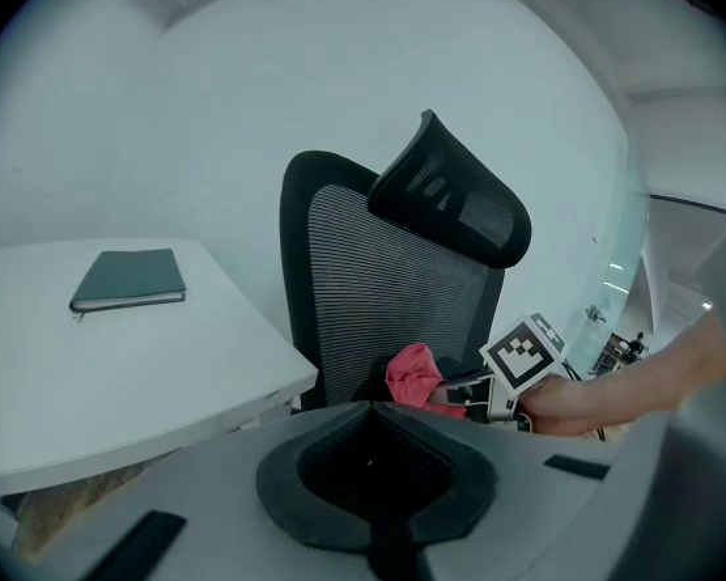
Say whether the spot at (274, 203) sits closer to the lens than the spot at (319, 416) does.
No.
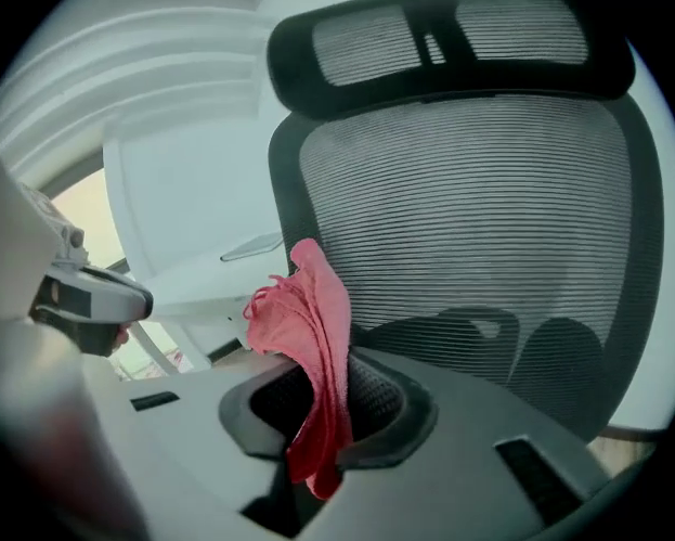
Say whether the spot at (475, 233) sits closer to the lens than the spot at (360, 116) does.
Yes.
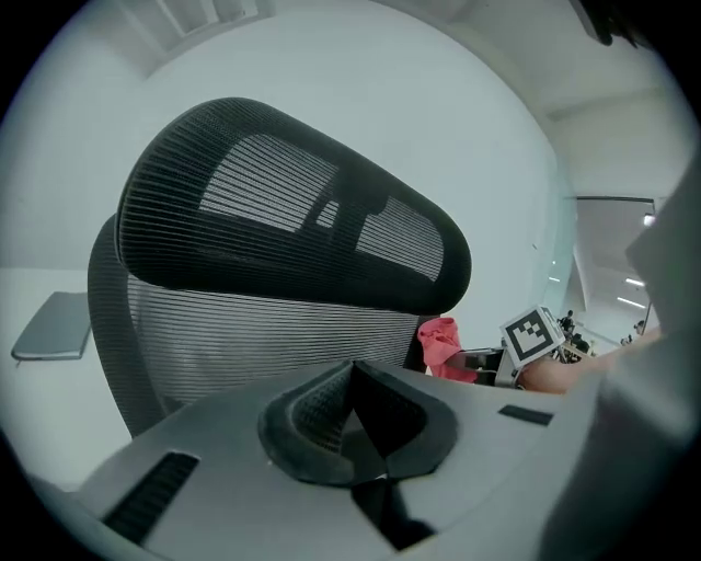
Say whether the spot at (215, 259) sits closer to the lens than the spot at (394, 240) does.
Yes.
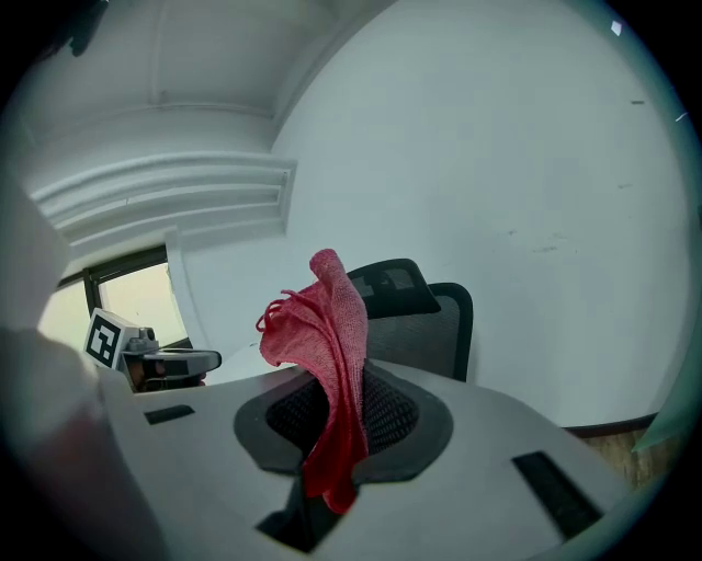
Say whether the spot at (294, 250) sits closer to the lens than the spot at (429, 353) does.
No.
